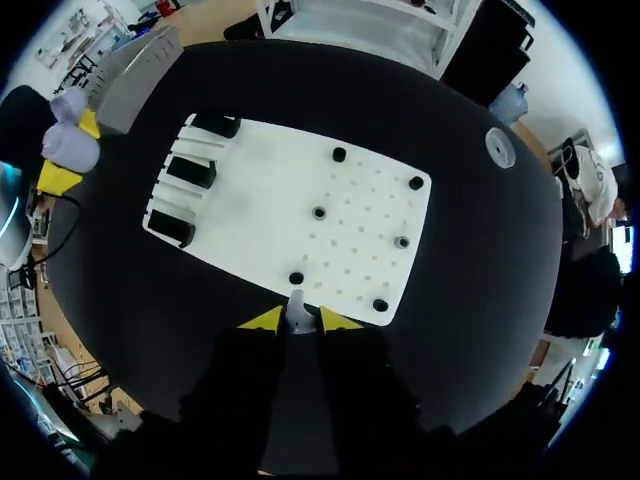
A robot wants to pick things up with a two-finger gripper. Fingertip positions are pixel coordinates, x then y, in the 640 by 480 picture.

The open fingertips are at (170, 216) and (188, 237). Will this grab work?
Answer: No

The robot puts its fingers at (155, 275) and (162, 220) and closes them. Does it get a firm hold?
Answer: No

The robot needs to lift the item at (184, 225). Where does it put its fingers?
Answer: [[171, 247], [184, 208]]

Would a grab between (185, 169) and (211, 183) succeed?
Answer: No

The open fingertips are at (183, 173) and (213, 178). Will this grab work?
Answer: No

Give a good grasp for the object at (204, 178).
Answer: [[190, 195], [205, 157]]

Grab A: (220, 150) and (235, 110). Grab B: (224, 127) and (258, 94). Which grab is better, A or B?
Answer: A

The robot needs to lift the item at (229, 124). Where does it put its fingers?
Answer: [[210, 144], [226, 112]]

